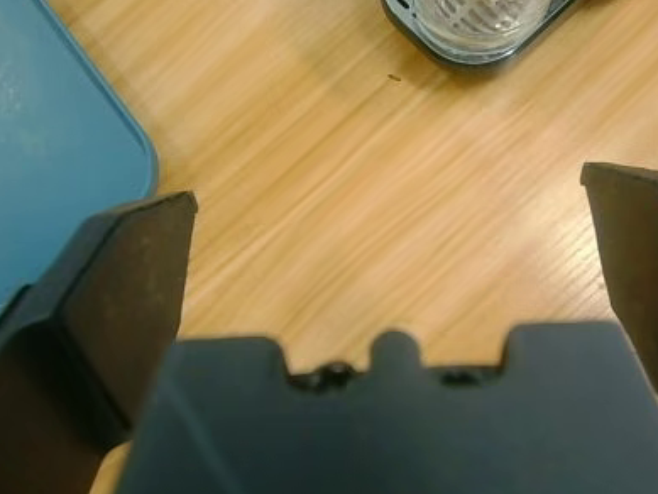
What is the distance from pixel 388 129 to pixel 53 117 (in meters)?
0.180

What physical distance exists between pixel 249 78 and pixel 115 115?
7.3 centimetres

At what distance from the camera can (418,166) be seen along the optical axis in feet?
0.821

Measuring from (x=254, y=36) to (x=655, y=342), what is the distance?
0.252 meters

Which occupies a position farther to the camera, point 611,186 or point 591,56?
point 591,56

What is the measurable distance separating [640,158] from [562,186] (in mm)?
41

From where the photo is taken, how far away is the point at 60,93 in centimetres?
28.7

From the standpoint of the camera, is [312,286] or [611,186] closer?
[611,186]

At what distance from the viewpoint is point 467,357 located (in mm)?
234

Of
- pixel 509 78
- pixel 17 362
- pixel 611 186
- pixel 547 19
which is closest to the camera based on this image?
pixel 17 362

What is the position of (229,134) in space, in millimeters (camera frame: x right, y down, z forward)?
(-52, -59, 270)

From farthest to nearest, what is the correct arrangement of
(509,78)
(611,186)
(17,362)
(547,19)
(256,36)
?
(256,36), (509,78), (547,19), (611,186), (17,362)

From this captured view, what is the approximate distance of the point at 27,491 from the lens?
75 millimetres

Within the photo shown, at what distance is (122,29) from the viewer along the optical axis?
0.949 feet

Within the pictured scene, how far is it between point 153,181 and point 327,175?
3.44 inches

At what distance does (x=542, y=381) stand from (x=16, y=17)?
0.349 metres

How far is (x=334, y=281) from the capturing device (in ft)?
0.817

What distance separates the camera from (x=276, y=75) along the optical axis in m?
0.271

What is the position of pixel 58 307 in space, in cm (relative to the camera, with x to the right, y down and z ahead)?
(-3.9, 0.9, 7.8)

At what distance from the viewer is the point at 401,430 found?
4.8 centimetres

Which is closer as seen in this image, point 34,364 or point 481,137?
point 34,364

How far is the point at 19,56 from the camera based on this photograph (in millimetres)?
294

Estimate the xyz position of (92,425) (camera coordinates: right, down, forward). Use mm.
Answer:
(-39, 29, 88)
